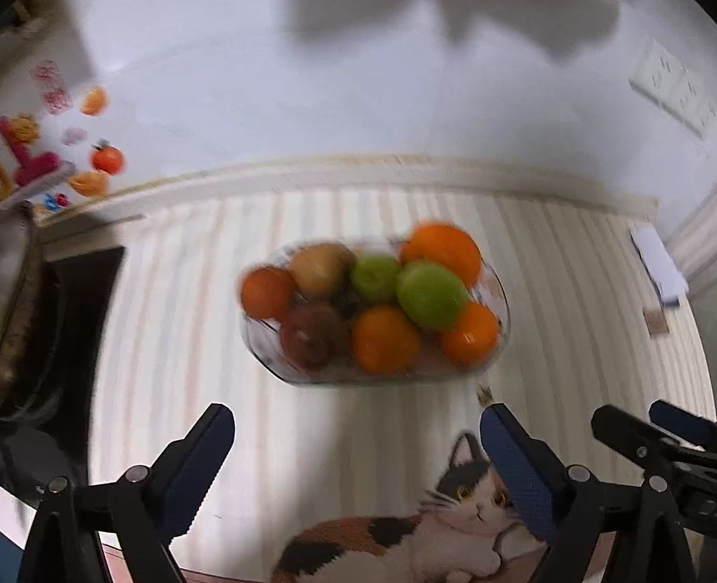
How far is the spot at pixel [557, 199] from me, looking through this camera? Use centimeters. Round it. 45 cm
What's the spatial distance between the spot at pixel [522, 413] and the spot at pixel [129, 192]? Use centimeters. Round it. 59 cm
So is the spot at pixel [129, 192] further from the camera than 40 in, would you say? no
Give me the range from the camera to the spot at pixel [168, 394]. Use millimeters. 288 mm
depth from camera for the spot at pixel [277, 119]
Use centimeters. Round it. 33 cm
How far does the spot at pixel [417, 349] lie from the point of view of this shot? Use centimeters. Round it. 28 cm
